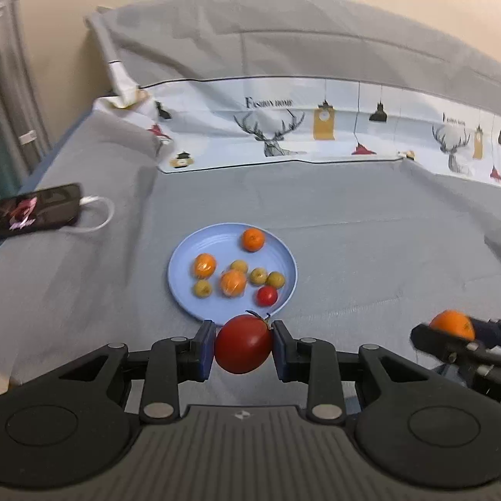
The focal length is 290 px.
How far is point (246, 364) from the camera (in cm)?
13.0
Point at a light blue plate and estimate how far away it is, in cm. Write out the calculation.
Location: (219, 241)
Edge pixels: (168, 284), (295, 260)
Span in pixels = √((295 - 168)² + (284 - 260)²) = 129 px
Actual span ≈ 19.9 cm
Depth = focal length · actual span / span in pixels = 290 · 19.9 / 129 = 44.7 cm
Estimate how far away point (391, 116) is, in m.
0.68
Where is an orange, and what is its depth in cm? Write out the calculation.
Location: (253, 239)
Edge pixels: (253, 228), (253, 251)
Span in pixels = 251 - 228 = 23 px
Actual span ≈ 3.9 cm
Depth = focal length · actual span / span in pixels = 290 · 3.9 / 23 = 49.2 cm
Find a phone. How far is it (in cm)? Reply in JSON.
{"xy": [52, 207], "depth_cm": 30.7}
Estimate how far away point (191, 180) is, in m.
0.62
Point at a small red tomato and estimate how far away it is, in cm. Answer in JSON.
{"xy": [266, 296], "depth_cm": 40.8}
